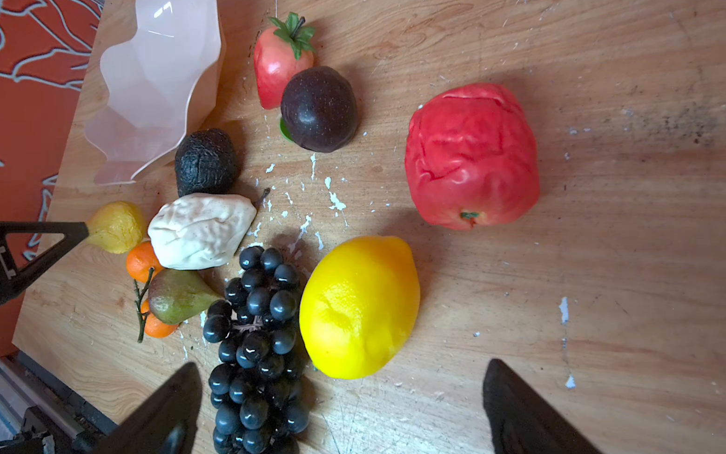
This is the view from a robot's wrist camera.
[request] Camera distance of the spot at pixel (183, 267)?
[reply] 275 mm.
[request] Report the depth value at the spot at pixel (709, 444).
[reply] 154 mm.
[request] Depth check: is the spot at pixel (252, 369) in front of the spot at pixel (577, 227) from the camera's point of view? (yes/no)
[reply] No.
[request] Find the depth of the spot at pixel (393, 66).
[reply] 255 mm.
[request] So how far away from us is the spot at pixel (120, 66) in this picture?
[reply] 415 mm.
[request] Give me the range from the camera to the spot at pixel (175, 328).
[reply] 325 mm.
